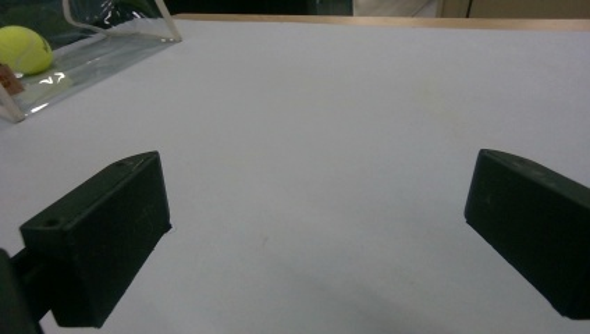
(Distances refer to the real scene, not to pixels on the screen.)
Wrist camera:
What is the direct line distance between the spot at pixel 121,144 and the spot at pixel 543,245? 29.2 cm
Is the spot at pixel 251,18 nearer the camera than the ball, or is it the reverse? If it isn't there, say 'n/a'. the ball
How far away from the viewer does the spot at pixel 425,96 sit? 25.1 cm
